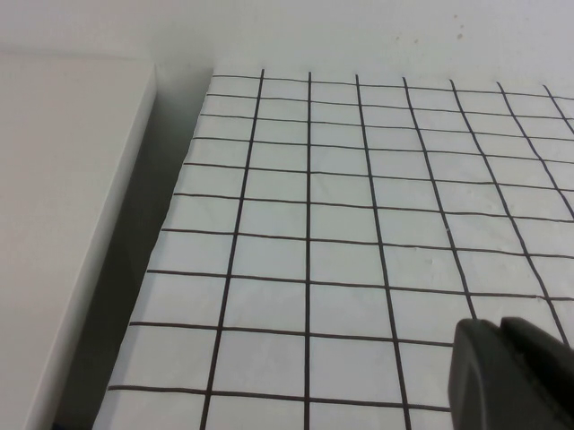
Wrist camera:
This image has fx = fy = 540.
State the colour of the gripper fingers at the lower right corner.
The gripper fingers are black.
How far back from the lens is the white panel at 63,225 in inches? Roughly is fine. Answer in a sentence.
The white panel at 63,225 appears at a camera distance of 14 inches.
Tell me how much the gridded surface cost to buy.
I can't tell from the photo what the gridded surface cost.
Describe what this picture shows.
The picture shows a pale surface marked with a grid of dark lines, with a plain pale raised panel on the left and dark gripper fingers at the lower right.
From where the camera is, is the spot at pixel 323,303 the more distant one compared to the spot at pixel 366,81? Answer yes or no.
No
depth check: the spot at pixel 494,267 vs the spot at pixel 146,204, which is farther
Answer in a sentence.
Of the spot at pixel 494,267 and the spot at pixel 146,204, the one with the larger depth is the spot at pixel 146,204.
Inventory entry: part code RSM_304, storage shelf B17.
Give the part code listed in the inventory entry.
The part code is RSM_304.
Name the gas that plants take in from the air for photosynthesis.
Plants take in carbon dioxide for photosynthesis.
